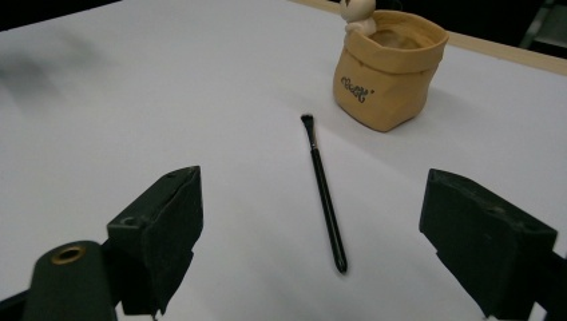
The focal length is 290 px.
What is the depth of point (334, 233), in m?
0.187
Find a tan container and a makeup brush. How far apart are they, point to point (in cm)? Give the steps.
Tan container: pixel (388, 62), depth ≈ 21.3 cm
Makeup brush: pixel (308, 119), depth ≈ 27.1 cm
Gap across the image ≈ 6.4 cm
Depth gap = 27.1 − 21.3 = 5.8 cm
Straight-line distance = √(gap across the image² + depth gap²) = √(6.4² + 5.8²) = 8.6 cm
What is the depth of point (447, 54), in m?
0.354
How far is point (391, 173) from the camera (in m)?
0.223
